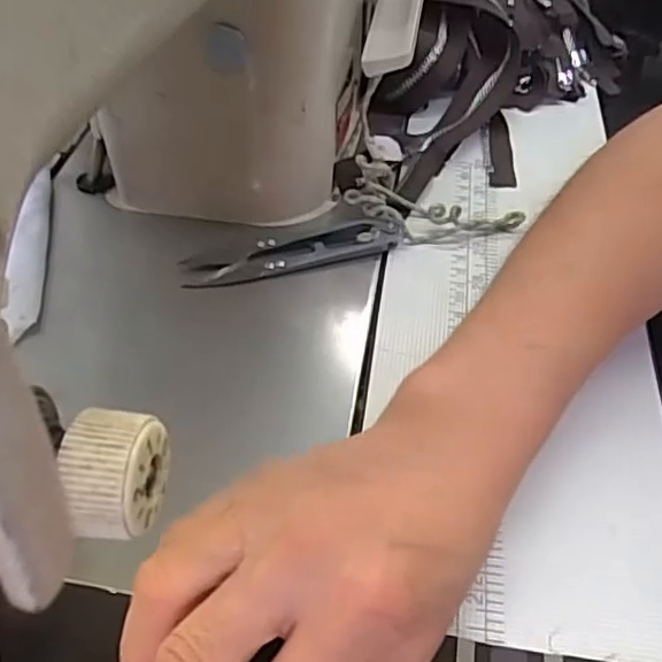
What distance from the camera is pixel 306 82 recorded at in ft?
1.040

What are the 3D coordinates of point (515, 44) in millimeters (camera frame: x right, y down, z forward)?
(111, -172, 435)

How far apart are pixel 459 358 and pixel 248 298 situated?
4.77 inches

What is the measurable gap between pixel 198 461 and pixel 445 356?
0.440 ft

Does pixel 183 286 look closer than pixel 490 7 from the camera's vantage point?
Yes

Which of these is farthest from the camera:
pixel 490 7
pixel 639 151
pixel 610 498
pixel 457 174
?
pixel 490 7

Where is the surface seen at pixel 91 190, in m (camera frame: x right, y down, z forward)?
(-0.123, -0.072, 0.375)

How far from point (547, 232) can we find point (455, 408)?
89 millimetres

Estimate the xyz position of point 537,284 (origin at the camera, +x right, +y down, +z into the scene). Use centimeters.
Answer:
(7.5, -1.7, 25.8)

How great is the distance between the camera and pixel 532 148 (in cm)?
42.2

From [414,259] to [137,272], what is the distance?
0.426 ft

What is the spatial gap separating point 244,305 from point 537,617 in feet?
0.589

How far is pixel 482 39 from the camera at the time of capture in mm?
448

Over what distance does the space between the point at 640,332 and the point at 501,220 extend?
10.0 centimetres

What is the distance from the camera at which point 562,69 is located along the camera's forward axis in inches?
18.29

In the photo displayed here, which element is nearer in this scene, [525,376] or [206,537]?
[206,537]

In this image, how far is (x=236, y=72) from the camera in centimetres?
30.7

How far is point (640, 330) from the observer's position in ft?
0.936

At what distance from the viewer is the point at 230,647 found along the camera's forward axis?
169 mm

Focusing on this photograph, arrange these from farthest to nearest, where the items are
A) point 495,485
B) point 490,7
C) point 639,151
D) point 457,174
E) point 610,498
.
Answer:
point 490,7 → point 457,174 → point 639,151 → point 610,498 → point 495,485

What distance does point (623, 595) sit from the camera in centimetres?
23.0

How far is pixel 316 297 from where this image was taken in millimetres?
334

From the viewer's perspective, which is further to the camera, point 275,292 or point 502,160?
point 502,160
